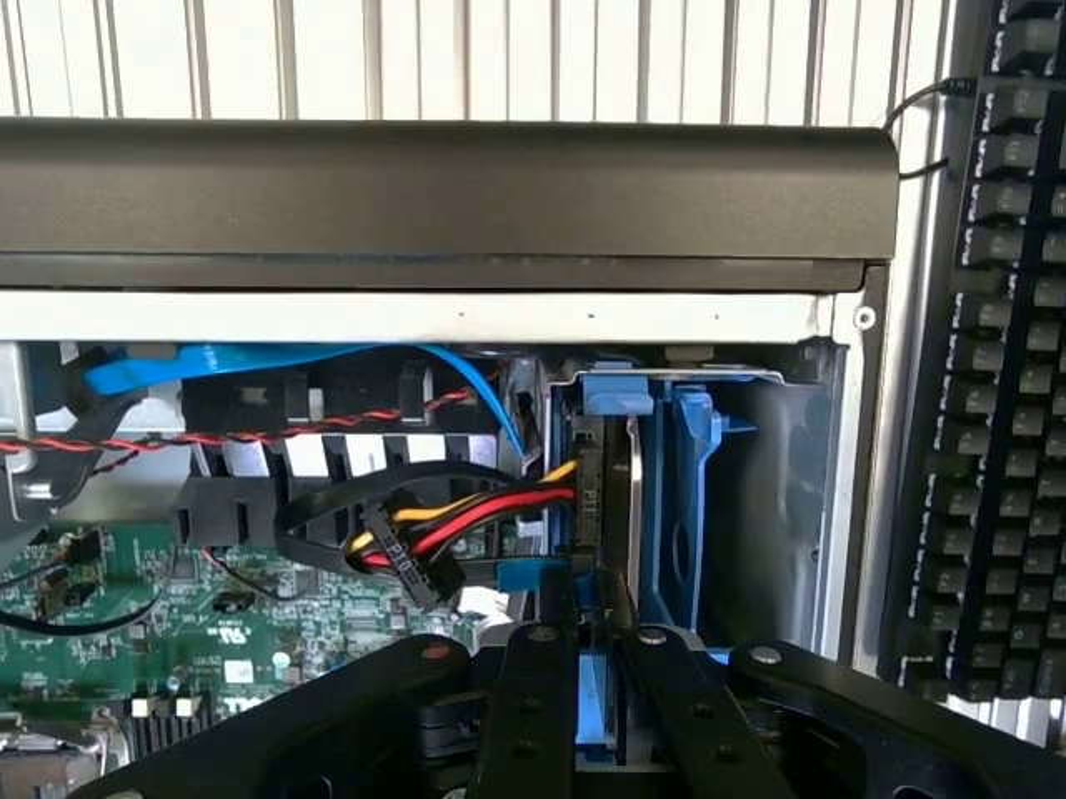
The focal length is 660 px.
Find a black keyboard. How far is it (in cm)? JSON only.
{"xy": [975, 628], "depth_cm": 31.2}
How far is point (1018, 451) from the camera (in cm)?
29.5
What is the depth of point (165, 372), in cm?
15.6
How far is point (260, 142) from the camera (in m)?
0.141
